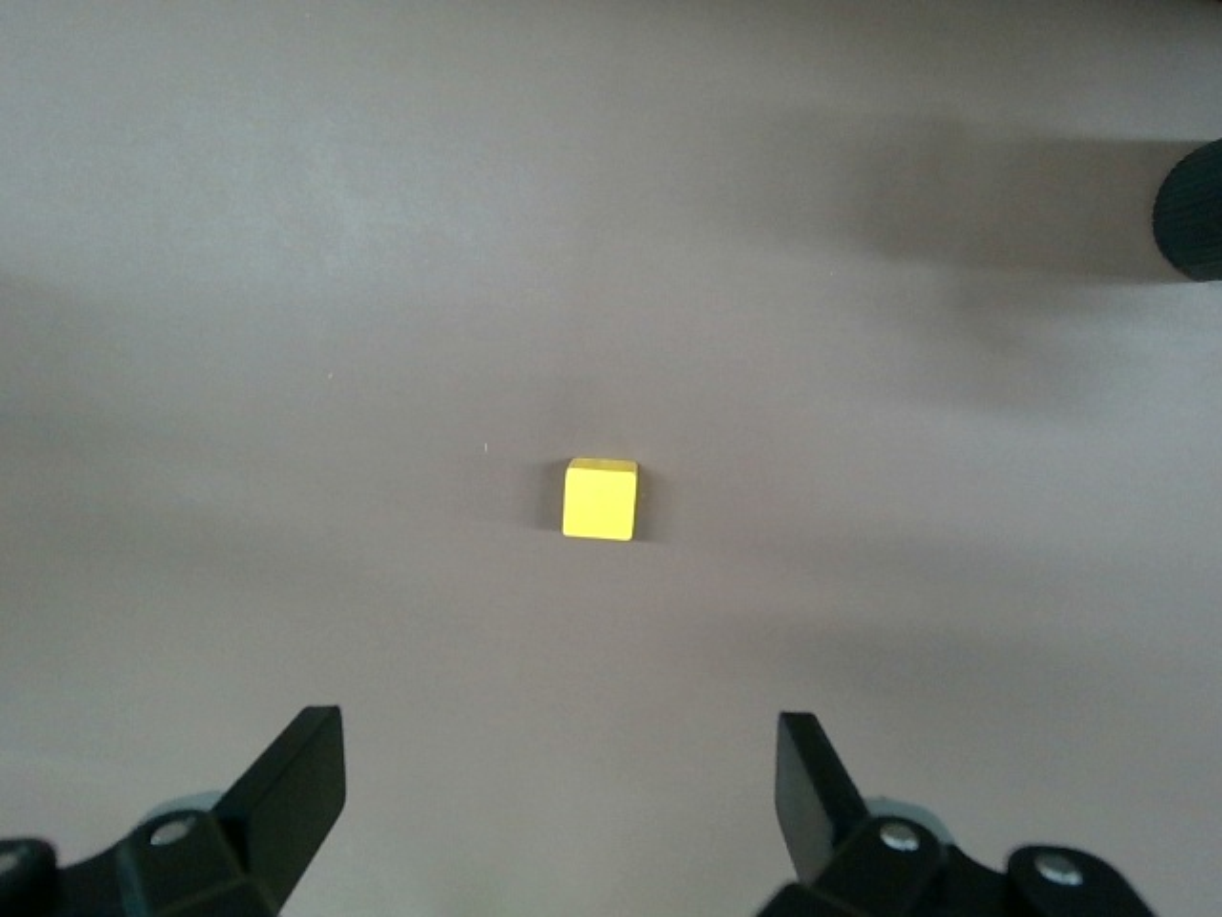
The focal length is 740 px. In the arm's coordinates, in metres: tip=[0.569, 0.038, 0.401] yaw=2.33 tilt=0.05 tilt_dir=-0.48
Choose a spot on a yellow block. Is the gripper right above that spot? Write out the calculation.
Yellow block: at (600, 486)
Going straight down, the gripper lands at: (620, 480)
Gap right in the image ≈ -0.014 m
Gap up in the image ≈ -0.005 m
Image right, in the arm's axes = (cos(yaw), sin(yaw)) = (cos(2.33), sin(2.33)) = (-0.688, 0.725)
Image up, in the arm's axes = (-sin(yaw), cos(yaw)) = (-0.725, -0.688)
Move = gap right × image right + gap up × image up = -0.014 × (-0.688, 0.725) + (-0.005) × (-0.725, -0.688) = (0.013, -0.007) m
Target = tip + move = (0.569, 0.038) + (0.013, -0.007) = (0.582, 0.031) m
Length of the move = √(0.013² + (-0.007)²) = 0.015 m
Lined up (within 0.02 m)? 0.015 < 0.02, so yes
